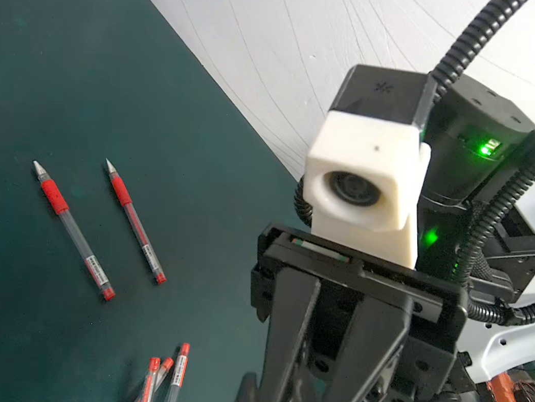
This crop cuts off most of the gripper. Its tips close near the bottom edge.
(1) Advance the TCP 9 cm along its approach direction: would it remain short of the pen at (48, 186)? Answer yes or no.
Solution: yes
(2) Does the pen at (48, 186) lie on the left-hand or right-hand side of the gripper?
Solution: left
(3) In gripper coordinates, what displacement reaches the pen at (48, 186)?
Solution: left 19.5 cm, down 3.8 cm and forward 21.3 cm
